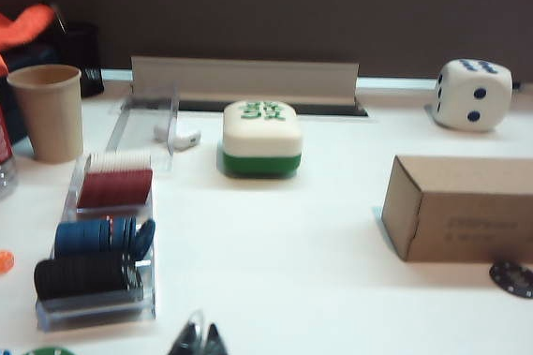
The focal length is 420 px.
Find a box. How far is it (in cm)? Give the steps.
Pixel: (452, 209)
Endpoints: (457, 157), (457, 261)
Apparent size = 261 - 157 = 104 px
Physical size: about 8.8 cm
Distance from the camera = focal length * physical size / apparent size = 420 * 8.8 / 104 = 35.5 cm
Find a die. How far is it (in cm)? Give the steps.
Pixel: (473, 89)
Endpoints: (467, 130), (477, 60)
Apparent size = sqrt((477 - 467)^2 + (130 - 60)^2) = 71 px
Physical size: about 10.3 cm
Distance from the camera = focal length * physical size / apparent size = 420 * 10.3 / 71 = 60.9 cm
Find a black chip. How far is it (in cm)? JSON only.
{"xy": [512, 277], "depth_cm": 33.6}
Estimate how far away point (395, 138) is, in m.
0.56
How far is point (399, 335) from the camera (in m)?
0.29
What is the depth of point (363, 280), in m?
0.33
